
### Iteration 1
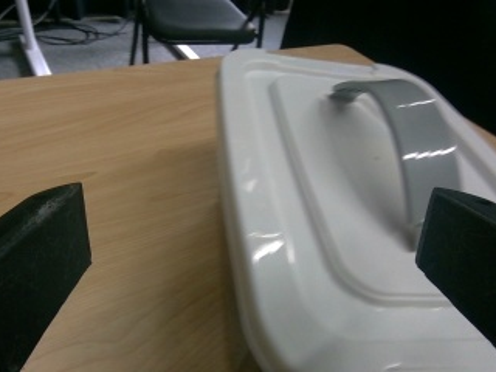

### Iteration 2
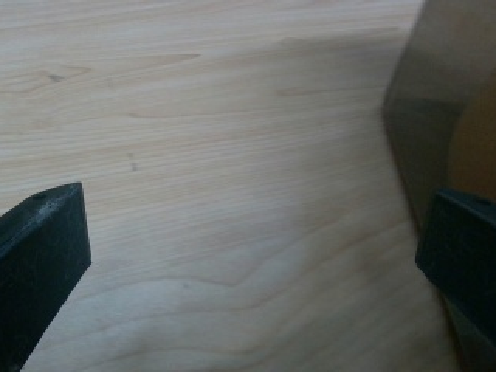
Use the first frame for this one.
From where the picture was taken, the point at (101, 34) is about 184.6 centimetres away.
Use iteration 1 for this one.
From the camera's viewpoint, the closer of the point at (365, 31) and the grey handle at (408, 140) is the grey handle at (408, 140).
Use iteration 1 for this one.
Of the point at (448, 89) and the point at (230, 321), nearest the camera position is the point at (230, 321).
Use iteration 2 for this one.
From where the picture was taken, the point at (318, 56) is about 24.9 centimetres away.
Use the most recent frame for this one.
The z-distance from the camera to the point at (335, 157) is 18.5 centimetres.
